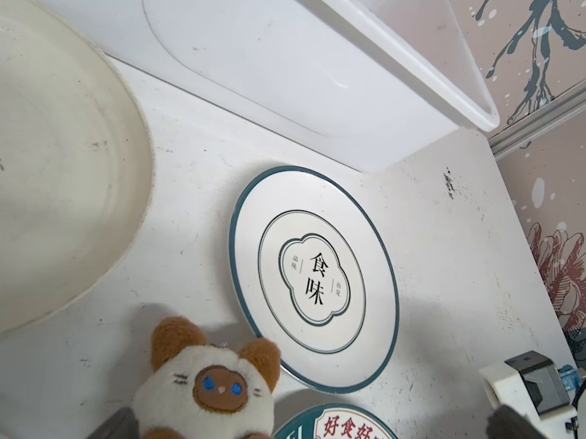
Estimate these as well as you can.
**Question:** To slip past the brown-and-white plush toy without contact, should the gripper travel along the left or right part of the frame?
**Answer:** Right

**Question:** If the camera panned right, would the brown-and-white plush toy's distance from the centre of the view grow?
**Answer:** Yes

